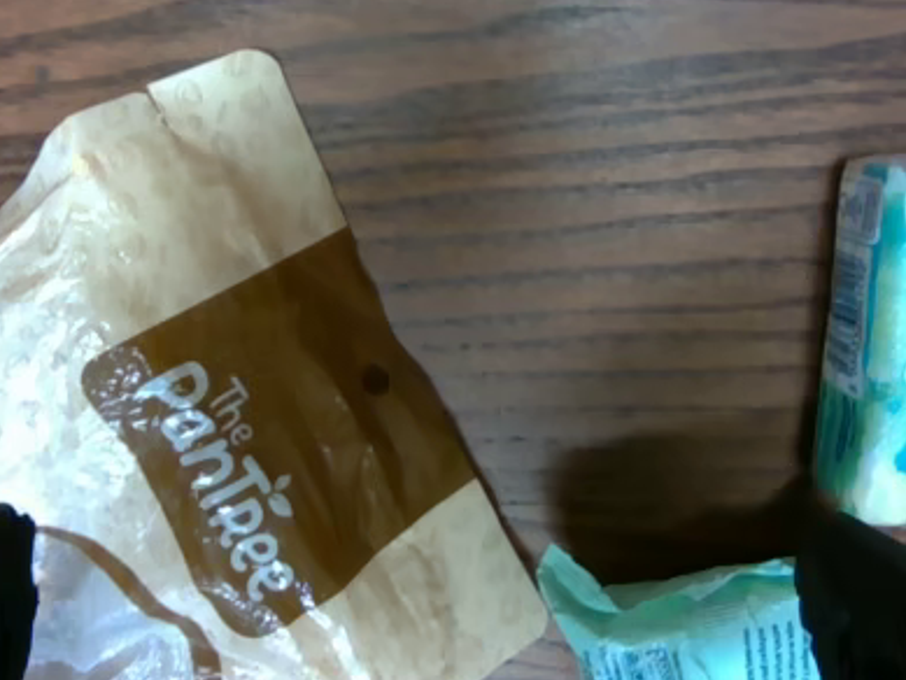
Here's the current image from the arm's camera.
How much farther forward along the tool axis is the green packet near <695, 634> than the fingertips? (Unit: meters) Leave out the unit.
0.04
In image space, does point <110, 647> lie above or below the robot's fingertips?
below
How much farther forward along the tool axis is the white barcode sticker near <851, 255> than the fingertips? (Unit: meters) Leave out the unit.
0.07
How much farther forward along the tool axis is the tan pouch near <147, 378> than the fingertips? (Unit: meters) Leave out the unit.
0.05
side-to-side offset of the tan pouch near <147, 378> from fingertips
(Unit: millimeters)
left 57
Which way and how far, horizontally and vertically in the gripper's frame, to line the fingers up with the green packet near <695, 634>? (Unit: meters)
right 0.05, down 0.06
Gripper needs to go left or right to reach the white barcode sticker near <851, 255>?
right
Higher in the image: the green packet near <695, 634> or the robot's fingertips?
the robot's fingertips
